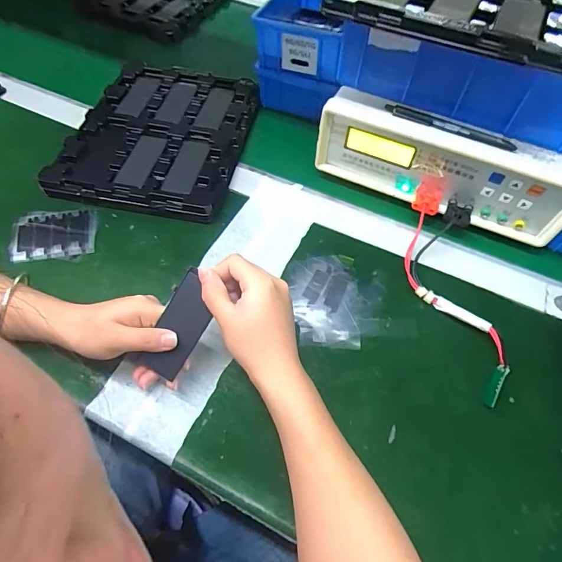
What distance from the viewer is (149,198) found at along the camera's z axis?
0.441 metres

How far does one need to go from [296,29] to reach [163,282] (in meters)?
0.351

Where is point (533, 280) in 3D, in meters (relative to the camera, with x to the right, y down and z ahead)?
(0.284, 0.000, 0.420)

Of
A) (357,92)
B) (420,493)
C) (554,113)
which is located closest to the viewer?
(420,493)

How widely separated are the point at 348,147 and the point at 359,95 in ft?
0.191

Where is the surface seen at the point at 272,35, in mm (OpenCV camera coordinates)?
(-11, -316, 481)

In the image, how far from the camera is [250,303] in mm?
289

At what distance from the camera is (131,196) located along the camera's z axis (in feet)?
1.446

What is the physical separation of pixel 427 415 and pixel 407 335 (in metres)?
0.078

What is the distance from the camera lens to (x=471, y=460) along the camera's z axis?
323 mm

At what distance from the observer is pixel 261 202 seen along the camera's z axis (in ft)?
1.558

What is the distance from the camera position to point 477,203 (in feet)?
1.411

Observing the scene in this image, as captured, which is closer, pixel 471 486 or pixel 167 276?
pixel 471 486

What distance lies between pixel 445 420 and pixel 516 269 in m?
0.211

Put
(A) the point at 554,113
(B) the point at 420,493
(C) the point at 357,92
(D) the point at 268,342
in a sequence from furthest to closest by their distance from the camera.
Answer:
(C) the point at 357,92, (A) the point at 554,113, (B) the point at 420,493, (D) the point at 268,342

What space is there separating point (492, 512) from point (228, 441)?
224 millimetres

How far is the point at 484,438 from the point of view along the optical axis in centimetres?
32.9

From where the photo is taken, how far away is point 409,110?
0.413m

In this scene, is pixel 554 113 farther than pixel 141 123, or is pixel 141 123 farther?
pixel 141 123

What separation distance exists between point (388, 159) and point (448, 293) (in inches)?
6.74

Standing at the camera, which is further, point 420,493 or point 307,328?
point 307,328

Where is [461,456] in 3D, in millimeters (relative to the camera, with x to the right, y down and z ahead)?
(156, 152, 324)

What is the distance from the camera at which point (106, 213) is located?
456 millimetres
